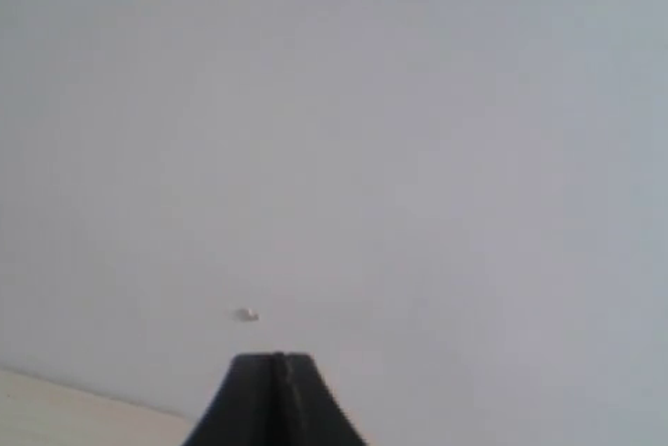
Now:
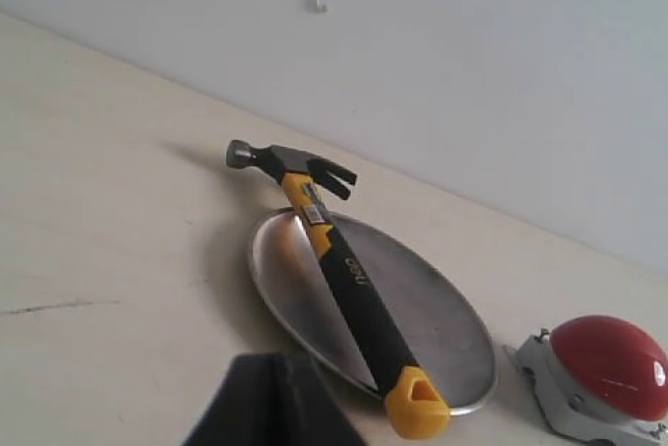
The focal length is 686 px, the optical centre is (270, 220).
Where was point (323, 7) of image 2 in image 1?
[255, 316]
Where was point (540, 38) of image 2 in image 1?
[457, 322]
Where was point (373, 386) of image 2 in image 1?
out of view
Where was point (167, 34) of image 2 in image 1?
[109, 351]
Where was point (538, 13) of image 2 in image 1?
[451, 301]
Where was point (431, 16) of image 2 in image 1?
[355, 311]
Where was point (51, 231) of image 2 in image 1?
out of view
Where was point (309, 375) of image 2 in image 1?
on the gripper
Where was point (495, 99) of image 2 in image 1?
[430, 381]
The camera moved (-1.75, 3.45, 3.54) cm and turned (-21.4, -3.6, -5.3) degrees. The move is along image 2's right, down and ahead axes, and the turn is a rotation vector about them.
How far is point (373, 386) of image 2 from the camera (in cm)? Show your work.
In image 1: out of view, so can't triangulate
Depth ≈ 44.0 cm
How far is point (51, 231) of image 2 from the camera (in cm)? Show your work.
In image 1: out of view, so can't triangulate
Depth ≈ 43.0 cm
